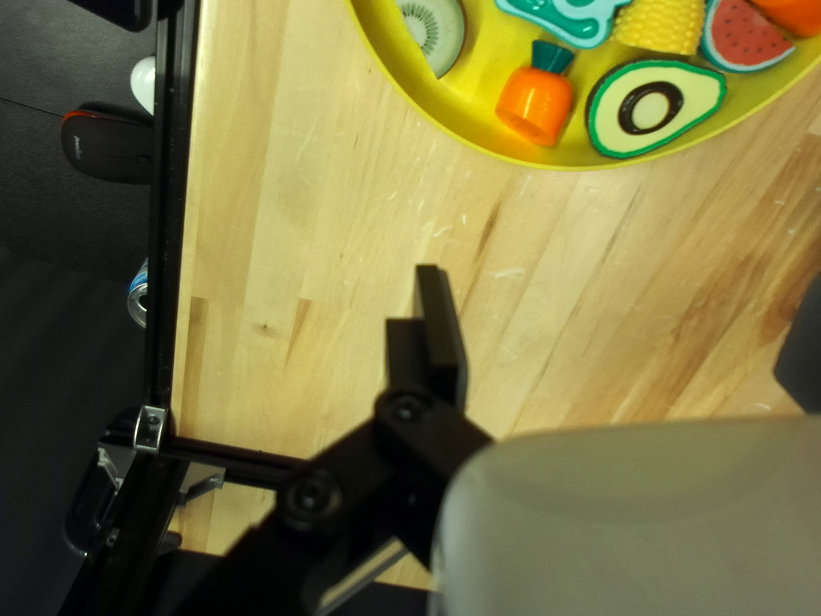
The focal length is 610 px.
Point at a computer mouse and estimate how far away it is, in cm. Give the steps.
Location: (108, 145)
Endpoints: (102, 179), (112, 115)
Size in pixels = sqrt((112 - 102)**2 + (179 - 115)**2) = 65 px
Physical size ~ 6.3 cm
Distance from the camera = focal length * physical size / size in pixels = 610 * 6.3 / 65 = 59.1 cm
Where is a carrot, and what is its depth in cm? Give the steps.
Location: (537, 106)
Endpoints: (509, 77), (572, 105)
Size in pixels = sqrt((572 - 509)**2 + (105 - 77)**2) = 69 px
Physical size ~ 3.3 cm
Distance from the camera = focal length * physical size / size in pixels = 610 * 3.3 / 69 = 29.2 cm
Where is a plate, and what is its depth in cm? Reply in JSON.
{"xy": [499, 149], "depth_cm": 31.3}
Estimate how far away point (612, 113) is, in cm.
29.6
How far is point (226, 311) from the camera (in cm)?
41.2
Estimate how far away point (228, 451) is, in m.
0.485
